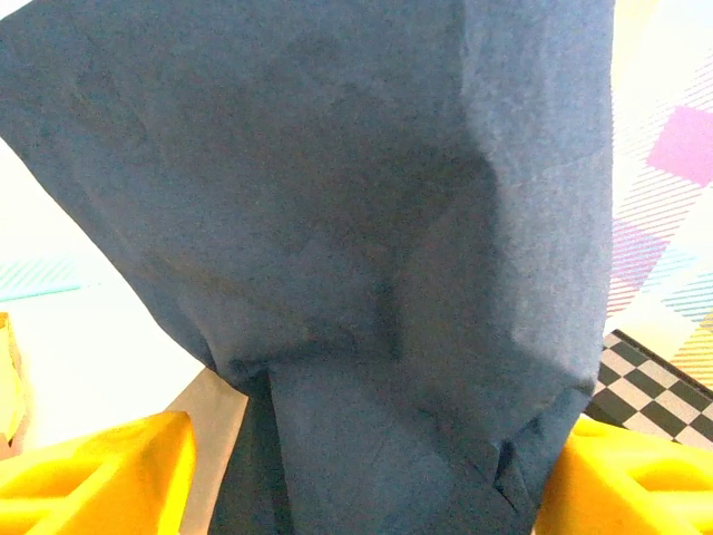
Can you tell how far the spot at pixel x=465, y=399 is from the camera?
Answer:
7.4 cm
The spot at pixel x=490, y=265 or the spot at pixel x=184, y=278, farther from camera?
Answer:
the spot at pixel x=184, y=278
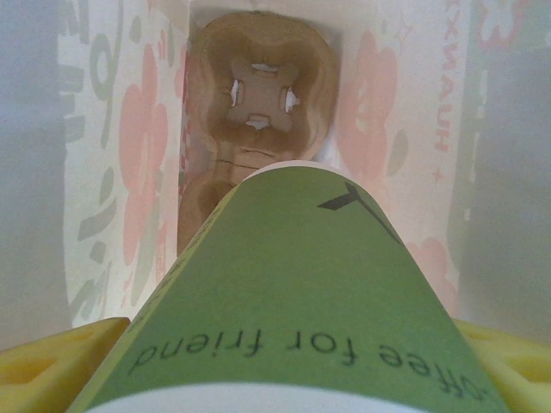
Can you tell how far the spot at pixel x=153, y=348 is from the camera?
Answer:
5.4 cm
